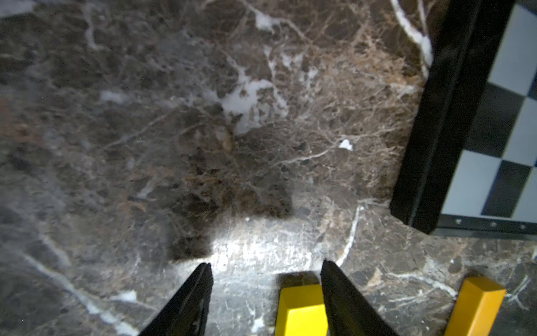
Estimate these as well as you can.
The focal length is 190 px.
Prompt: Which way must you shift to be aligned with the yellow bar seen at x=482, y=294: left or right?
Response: right

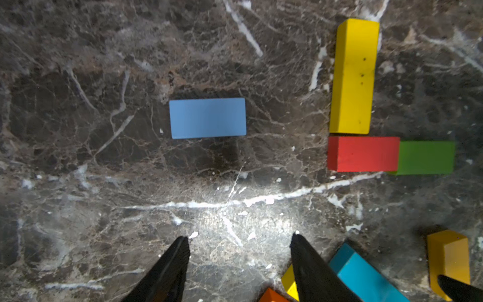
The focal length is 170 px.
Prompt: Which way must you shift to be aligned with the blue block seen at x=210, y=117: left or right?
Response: left

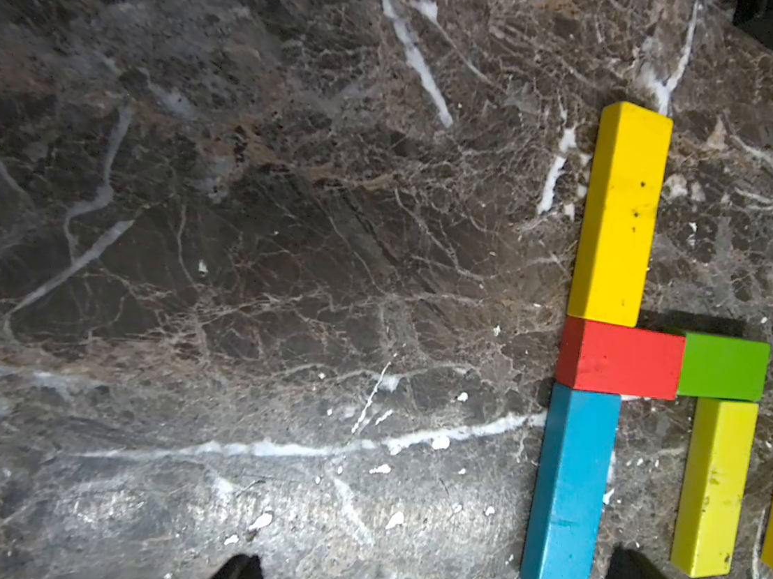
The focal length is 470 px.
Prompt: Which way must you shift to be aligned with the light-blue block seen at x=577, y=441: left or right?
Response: right

